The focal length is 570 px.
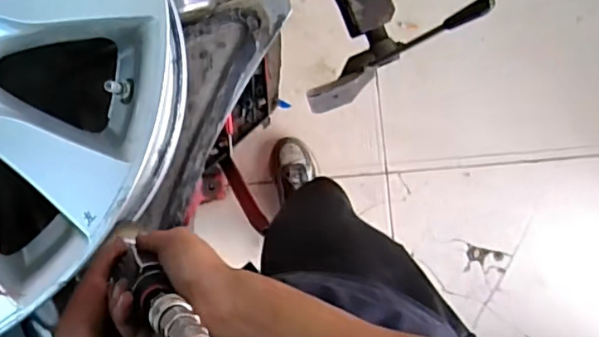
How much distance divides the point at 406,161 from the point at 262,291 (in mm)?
1077

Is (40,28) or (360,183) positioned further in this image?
(360,183)

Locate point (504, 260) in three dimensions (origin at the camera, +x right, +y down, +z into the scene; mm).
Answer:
(471, 208, 1471)

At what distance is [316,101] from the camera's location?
1.199 m

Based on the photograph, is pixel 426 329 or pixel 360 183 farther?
pixel 360 183

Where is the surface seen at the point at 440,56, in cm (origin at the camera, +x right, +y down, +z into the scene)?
(31.9, -26.3, 137.4)

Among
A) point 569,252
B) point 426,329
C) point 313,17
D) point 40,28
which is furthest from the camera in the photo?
point 569,252

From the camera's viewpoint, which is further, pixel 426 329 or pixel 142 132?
pixel 426 329

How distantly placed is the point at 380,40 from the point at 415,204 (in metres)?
0.478

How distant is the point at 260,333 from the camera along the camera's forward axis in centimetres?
36.7

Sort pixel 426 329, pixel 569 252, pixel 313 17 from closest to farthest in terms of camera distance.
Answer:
1. pixel 426 329
2. pixel 313 17
3. pixel 569 252

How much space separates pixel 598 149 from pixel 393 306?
1.188 metres

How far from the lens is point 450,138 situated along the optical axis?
56.49 inches

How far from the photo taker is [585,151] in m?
1.470

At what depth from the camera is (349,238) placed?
62.5 cm

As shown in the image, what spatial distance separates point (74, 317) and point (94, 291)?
2.5cm

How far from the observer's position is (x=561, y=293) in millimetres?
1504

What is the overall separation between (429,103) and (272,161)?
0.396m

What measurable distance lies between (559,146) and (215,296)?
1.274 metres

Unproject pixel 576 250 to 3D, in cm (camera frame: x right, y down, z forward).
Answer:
(63.6, 18.4, 149.2)

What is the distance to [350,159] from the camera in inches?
54.64

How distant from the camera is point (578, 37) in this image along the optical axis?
1.431 meters

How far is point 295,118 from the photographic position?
53.93 inches
